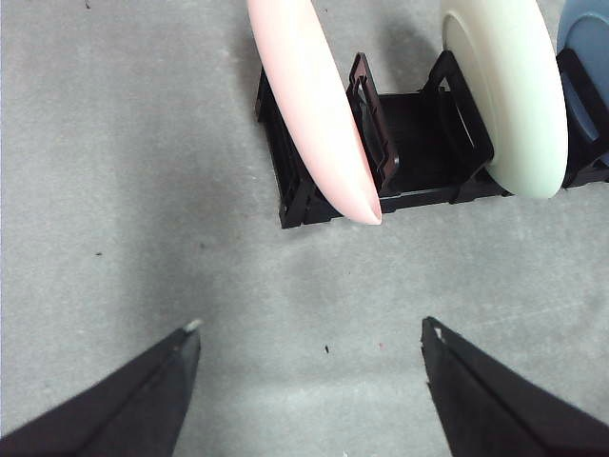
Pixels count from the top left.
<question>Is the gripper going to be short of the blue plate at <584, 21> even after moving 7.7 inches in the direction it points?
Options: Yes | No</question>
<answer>Yes</answer>
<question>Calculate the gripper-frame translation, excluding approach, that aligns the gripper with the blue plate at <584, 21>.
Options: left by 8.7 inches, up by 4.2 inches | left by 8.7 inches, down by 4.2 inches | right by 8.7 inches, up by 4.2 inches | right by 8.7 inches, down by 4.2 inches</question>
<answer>right by 8.7 inches, up by 4.2 inches</answer>
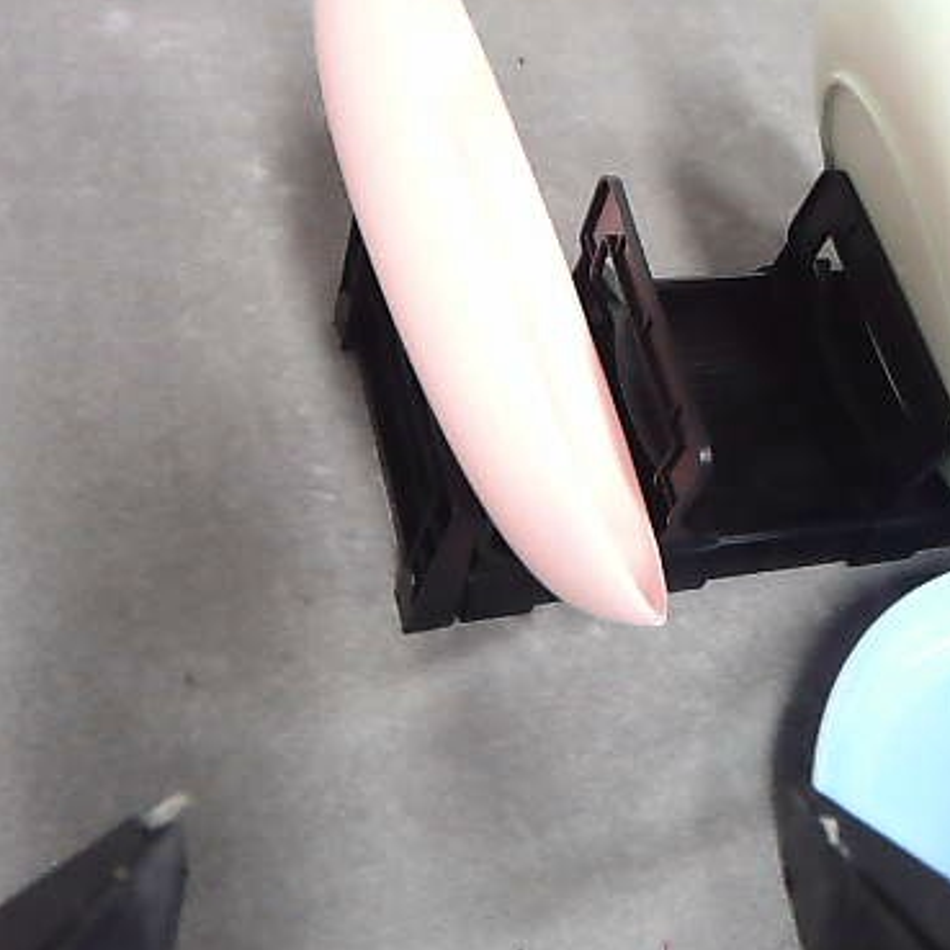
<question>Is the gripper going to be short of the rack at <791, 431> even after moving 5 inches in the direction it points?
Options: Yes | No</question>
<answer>Yes</answer>
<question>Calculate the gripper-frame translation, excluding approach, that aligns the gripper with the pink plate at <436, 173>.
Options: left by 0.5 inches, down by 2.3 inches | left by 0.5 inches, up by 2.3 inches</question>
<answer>left by 0.5 inches, up by 2.3 inches</answer>
